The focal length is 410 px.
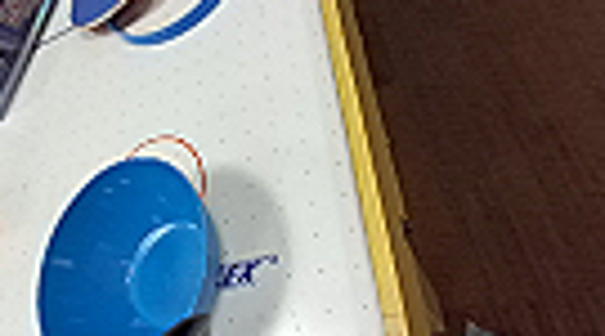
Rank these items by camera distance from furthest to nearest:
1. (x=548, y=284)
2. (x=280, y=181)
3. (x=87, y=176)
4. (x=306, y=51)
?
(x=548, y=284) → (x=87, y=176) → (x=306, y=51) → (x=280, y=181)

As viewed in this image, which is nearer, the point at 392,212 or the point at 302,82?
the point at 392,212

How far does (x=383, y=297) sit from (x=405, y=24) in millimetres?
1120

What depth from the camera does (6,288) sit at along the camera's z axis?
1.357 ft

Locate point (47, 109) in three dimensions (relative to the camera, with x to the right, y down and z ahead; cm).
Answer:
(-33.1, -7.6, 50.3)

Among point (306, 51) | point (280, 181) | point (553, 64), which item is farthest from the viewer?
point (553, 64)

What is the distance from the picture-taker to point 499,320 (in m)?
0.888

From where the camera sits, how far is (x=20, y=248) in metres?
0.428

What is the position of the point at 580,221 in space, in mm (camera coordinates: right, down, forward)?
(583, 113, 894)

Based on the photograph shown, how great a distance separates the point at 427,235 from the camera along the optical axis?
3.301 ft

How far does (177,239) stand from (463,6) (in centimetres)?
112.1

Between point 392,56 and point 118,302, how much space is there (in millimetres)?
1057

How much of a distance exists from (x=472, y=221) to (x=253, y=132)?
77.3 centimetres

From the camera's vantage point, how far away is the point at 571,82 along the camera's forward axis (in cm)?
98.5

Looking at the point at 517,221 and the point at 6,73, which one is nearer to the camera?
the point at 6,73

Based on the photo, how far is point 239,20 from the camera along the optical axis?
416mm

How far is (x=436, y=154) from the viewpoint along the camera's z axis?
104.9cm

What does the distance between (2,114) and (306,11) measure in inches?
17.98

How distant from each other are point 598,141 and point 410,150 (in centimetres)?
39.5

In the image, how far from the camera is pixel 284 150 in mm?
339

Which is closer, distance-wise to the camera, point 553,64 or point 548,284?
point 548,284

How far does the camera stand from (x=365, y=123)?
304 millimetres

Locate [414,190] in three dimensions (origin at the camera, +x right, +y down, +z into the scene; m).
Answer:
(0.283, 0.056, 1.050)
